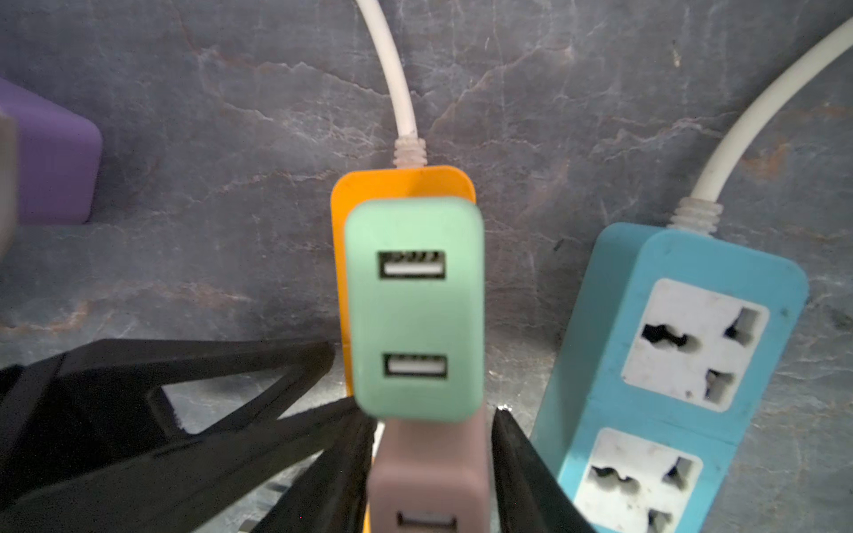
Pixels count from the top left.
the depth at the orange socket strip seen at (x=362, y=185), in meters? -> approx. 0.099 meters
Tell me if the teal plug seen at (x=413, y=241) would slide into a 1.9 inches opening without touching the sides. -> yes
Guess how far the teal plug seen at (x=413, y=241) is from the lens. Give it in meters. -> approx. 0.052 meters
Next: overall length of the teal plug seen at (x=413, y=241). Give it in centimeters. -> approx. 3.9 centimeters
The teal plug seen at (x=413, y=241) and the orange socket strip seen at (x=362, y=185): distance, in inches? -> approx. 2.1 inches
